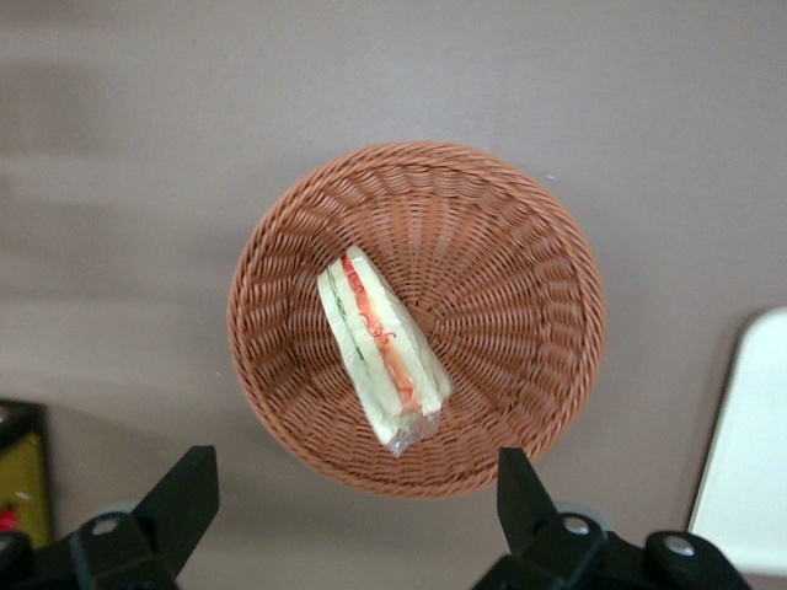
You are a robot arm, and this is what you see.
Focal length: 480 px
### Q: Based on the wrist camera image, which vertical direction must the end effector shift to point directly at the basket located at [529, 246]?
up

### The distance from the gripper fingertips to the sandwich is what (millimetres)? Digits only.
170

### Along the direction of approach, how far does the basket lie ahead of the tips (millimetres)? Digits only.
235

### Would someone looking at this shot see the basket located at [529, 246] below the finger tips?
no

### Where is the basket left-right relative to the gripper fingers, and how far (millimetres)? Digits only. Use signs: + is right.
121

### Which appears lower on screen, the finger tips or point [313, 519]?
point [313, 519]

